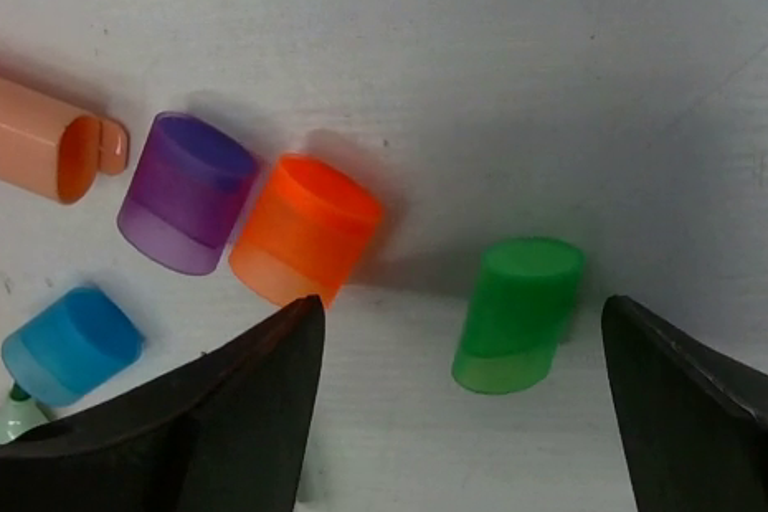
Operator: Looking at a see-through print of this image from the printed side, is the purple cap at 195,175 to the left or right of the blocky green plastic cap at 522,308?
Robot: left
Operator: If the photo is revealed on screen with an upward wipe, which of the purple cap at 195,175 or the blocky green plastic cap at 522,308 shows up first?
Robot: the blocky green plastic cap
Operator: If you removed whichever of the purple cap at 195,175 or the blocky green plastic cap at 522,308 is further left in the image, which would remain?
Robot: the blocky green plastic cap
